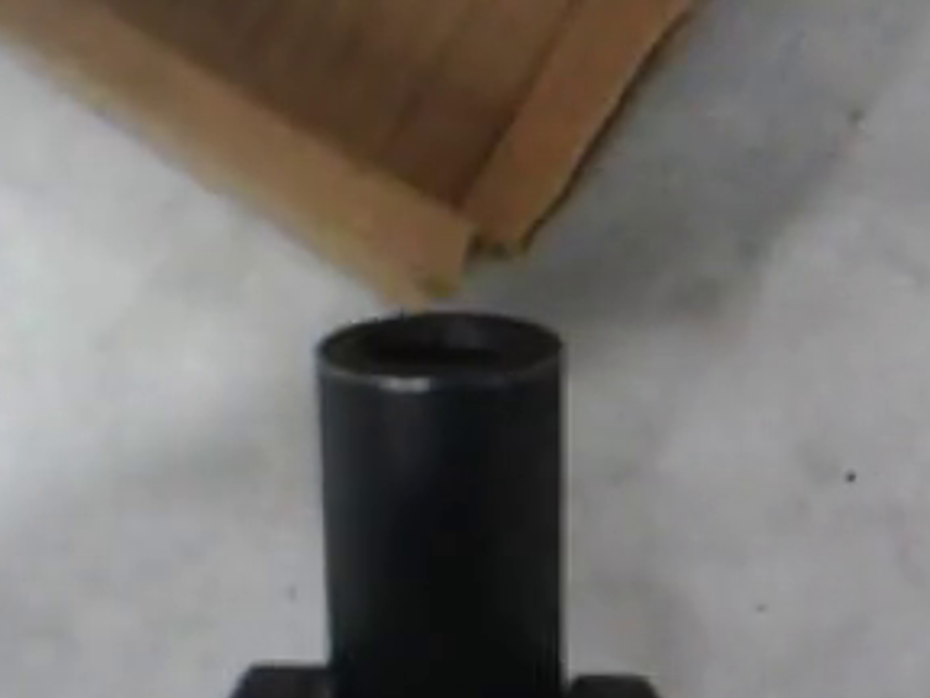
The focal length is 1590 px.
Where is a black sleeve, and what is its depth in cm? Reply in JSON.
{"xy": [437, 525], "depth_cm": 11.0}
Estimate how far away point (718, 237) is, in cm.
16.6
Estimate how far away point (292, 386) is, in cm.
16.1
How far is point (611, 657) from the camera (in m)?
0.16
